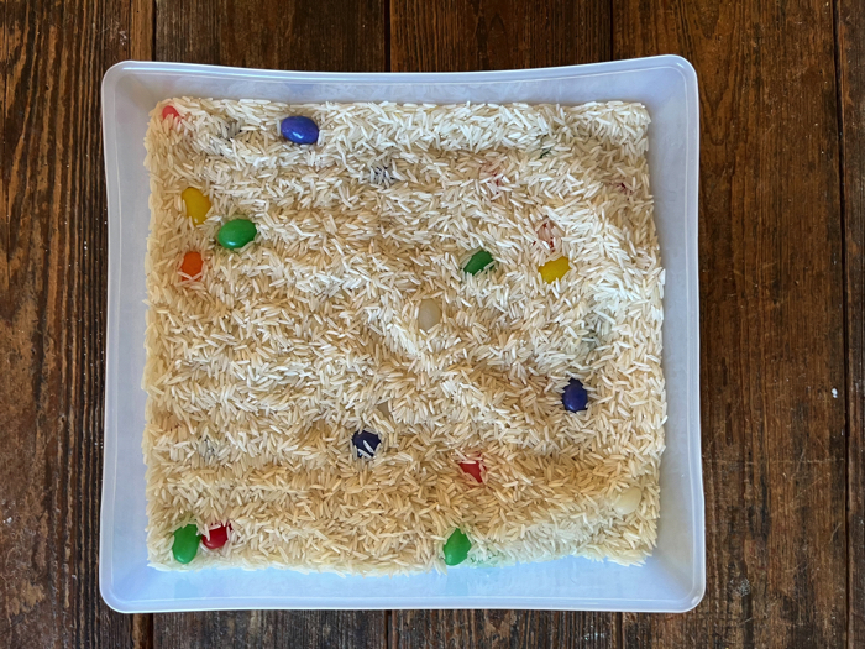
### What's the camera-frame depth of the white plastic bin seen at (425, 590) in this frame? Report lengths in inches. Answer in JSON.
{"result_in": 13.0}

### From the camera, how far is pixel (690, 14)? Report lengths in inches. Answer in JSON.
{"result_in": 13.8}

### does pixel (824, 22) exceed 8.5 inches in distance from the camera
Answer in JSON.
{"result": true}

